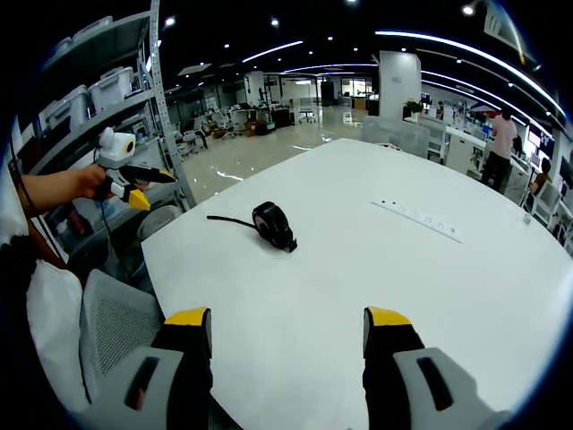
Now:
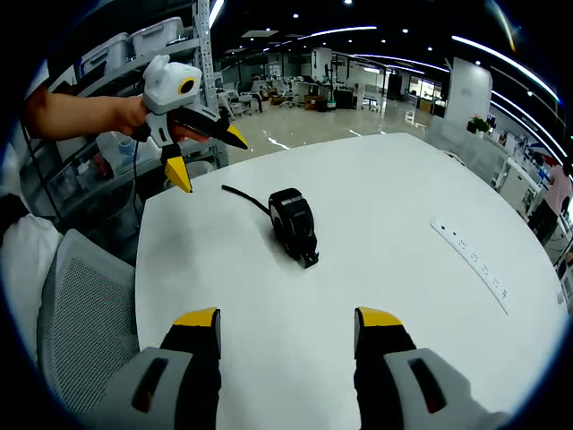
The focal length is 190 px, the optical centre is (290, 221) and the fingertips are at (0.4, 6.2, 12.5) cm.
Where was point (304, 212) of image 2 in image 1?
[280, 214]
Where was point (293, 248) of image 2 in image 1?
[278, 241]
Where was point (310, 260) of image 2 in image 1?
[292, 246]
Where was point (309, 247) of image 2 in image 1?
[288, 237]
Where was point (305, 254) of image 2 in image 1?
[287, 243]
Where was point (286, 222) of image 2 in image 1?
[270, 224]
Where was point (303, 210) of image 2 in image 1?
[279, 213]
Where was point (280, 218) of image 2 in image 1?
[265, 222]
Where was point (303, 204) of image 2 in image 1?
[278, 209]
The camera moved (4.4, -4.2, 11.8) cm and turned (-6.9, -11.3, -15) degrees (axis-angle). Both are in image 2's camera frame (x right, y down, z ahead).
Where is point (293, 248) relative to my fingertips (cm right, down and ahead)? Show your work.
In image 1: (278, 241)
Lens distortion: small
Corrected for the turn = (278, 241) rotated by (6.9, 11.3, 15) degrees = (313, 219)
Disparity in y = 219 − 248 = -29 px
Pixels from centre = 219 − 221 = -2 px
Depth = (focal length × move down − pixels from centre × move ahead) / disparity = (190 × (-4.2) − (-2) × 11.8) / (-29) = (-798 − (-23.6)) / (-29) = -774.4 / (-29) = 26.7 cm
Right of the camera = (x − centre x) × depth / focal length = (293 − 290) × 26.7 / 190 = 0.4 cm
Down from the camera = (y − centre y) × depth / focal length = (248 − 221) × 26.7 / 190 = 3.8 cm
From the fingertips = (right, down, depth) − fingertips = (0.4, 3.8, 26.7) − (0.4, 6.2, 12.5) = (0.0, -2.4, 14.2) cm
Is that point where the fingertips would close? no
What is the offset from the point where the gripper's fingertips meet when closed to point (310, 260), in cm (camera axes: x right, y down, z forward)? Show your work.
In image 1: (292, 246)
Lens distortion: small
Corrected for the turn = (292, 246) rotated by (6.9, 11.3, 15) degrees = (326, 228)
Disparity in y = 228 − 260 = -32 px
Pixels from centre = 228 − 221 = 7 px
Depth = (focal length × move down − pixels from centre × move ahead) / disparity = (190 × (-4.2) − 7 × 11.8) / (-32) = (-798 − 82.6) / (-32) = -880.6 / (-32) = 27.5 cm
Right of the camera ≈ 3.0 cm
Down from the camera ≈ 5.8 cm
From the fingertips = (right, down, depth) − fingertips = (3.0, 5.8, 27.5) − (0.4, 6.2, 12.5) = (2.6, -0.4, 15.0) cm
Is that point where the fingertips would close? no
